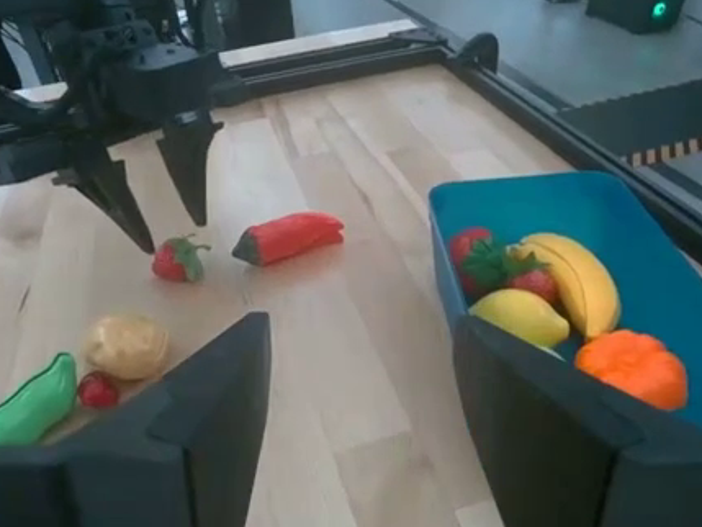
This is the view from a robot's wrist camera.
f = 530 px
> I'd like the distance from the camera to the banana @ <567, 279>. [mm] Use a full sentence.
From where the picture was taken, the banana @ <567, 279> is about 342 mm away.
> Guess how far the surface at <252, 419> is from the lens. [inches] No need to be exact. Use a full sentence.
Along the camera's viewing axis, the surface at <252, 419> is 3 in out.
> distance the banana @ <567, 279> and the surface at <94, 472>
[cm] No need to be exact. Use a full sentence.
The distance from the banana @ <567, 279> to the surface at <94, 472> is 34 cm.
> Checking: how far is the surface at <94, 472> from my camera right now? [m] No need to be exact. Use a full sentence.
Relative to the camera, the surface at <94, 472> sits at a depth of 0.04 m.
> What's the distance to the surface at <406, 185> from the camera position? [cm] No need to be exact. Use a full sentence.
Relative to the camera, the surface at <406, 185> sits at a depth of 49 cm.
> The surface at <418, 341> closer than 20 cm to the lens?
No
